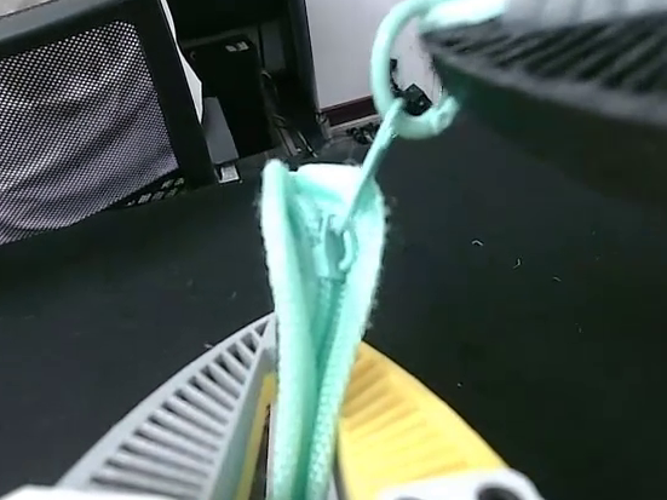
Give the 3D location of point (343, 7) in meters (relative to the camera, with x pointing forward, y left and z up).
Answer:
(1.526, -0.027, 0.674)

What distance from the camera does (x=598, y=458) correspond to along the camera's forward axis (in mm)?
313

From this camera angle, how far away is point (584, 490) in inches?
11.80

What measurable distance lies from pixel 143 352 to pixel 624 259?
0.365 metres

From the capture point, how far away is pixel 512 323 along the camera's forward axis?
1.275 feet

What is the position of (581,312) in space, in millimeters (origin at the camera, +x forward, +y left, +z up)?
(392, -173, -44)

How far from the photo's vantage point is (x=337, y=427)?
0.093 metres

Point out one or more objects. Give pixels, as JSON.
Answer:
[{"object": "pouch", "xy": [288, 265]}]

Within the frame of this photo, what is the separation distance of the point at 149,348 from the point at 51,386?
0.070m

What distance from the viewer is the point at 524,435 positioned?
32.6cm

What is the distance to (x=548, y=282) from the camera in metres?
0.415

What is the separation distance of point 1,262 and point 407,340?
0.369 m

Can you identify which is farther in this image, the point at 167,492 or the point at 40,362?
the point at 40,362

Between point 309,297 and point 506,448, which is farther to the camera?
point 506,448

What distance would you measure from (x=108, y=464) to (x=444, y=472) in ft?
0.159

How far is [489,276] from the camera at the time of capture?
16.68 inches

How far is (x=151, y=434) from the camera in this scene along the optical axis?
0.086m
